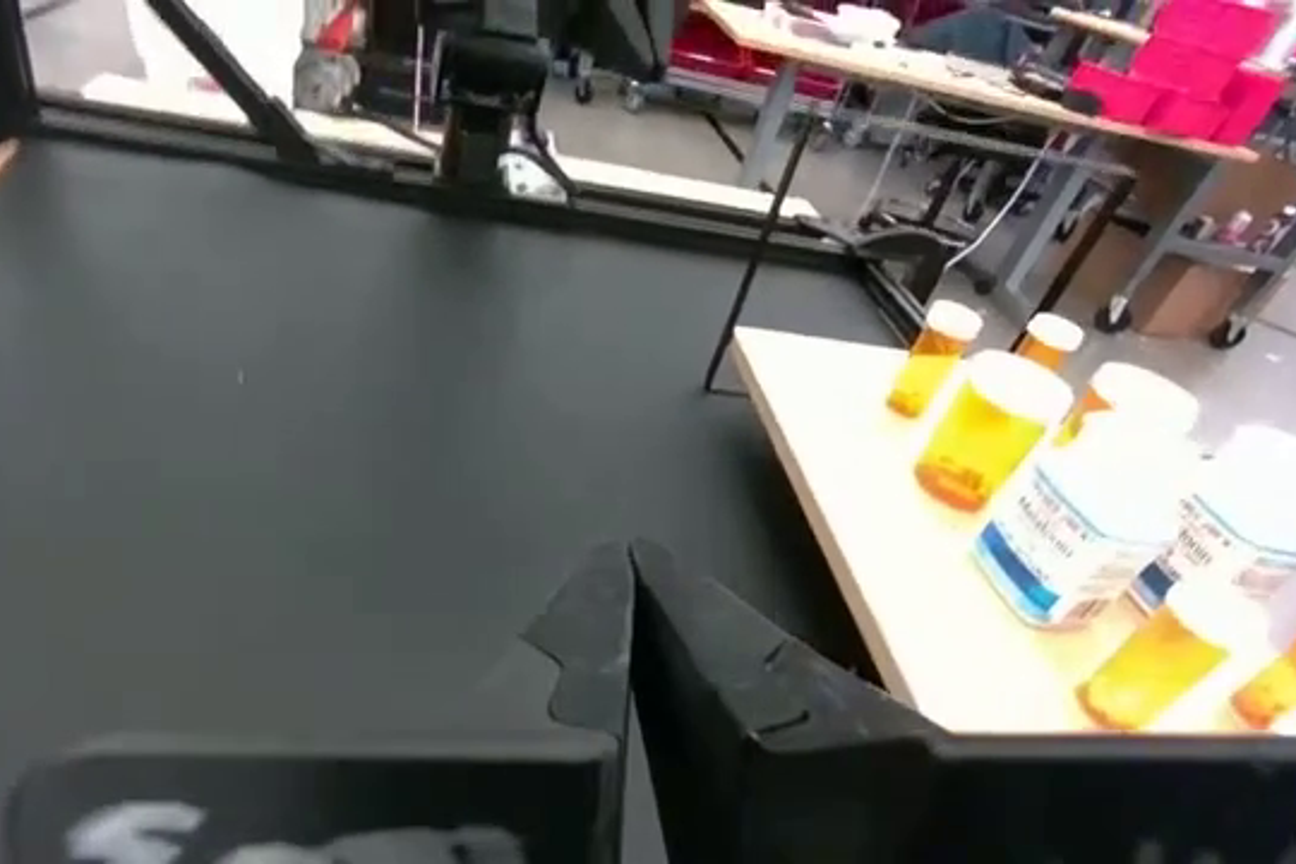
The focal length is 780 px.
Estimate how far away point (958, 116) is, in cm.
286.6
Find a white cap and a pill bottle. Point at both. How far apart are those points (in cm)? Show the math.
White cap: pixel (954, 320), depth ≈ 41.4 cm
Pill bottle: pixel (1076, 531), depth ≈ 29.8 cm
Gap across the image ≈ 10.0 cm
Depth gap = 41.4 − 29.8 = 11.6 cm
Total distance = √(gap across the image² + depth gap²) = √(10.0² + 11.6²) = 15.3 cm
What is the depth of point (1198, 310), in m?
3.038
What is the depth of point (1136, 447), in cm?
29.7
